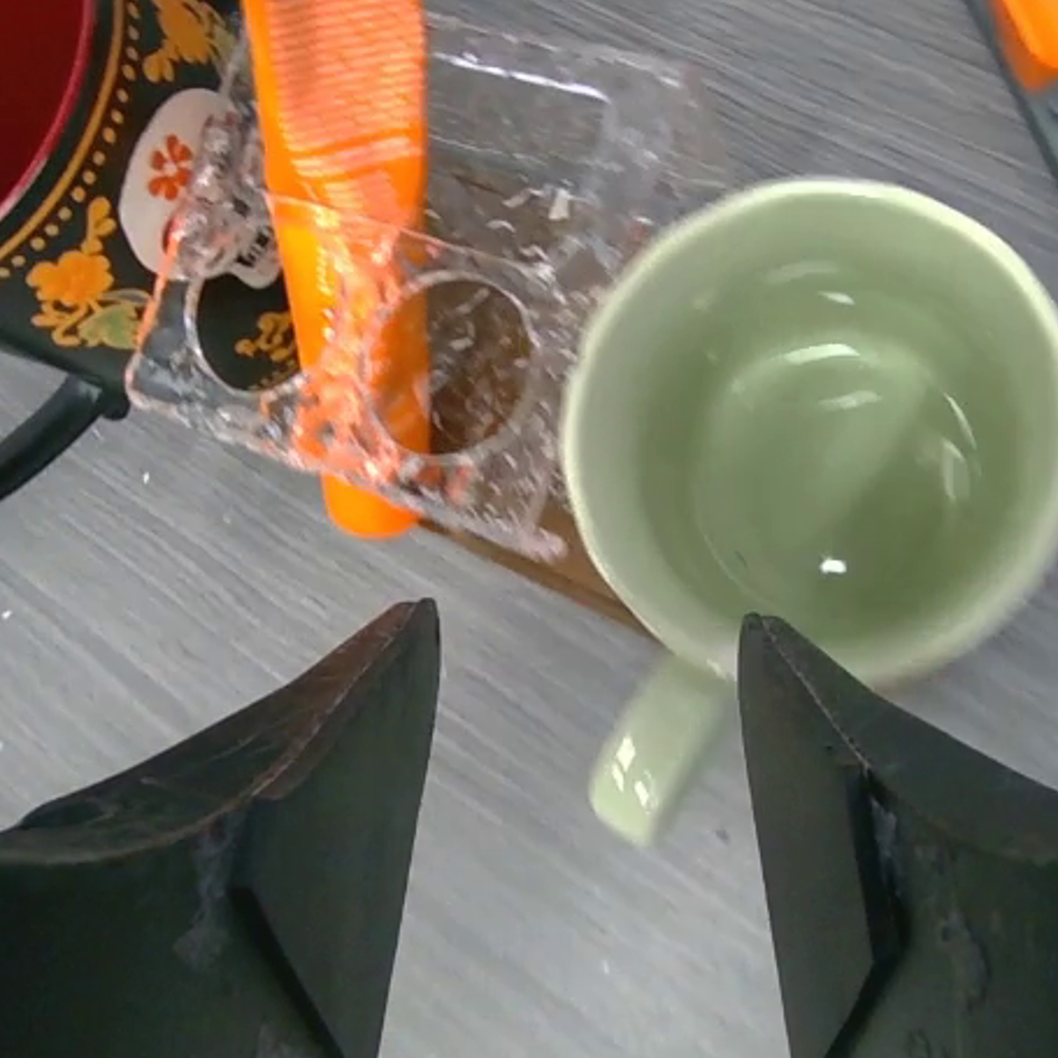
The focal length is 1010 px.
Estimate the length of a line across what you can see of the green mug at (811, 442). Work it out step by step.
Physical size ≈ 8.9 cm
Edges: (600, 571), (1049, 299)
Apparent size = sqrt((1049 - 600)^2 + (571 - 299)^2) = 525 px
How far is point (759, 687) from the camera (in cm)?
12.3
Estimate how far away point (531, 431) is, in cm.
19.6
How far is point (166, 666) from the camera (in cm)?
33.2
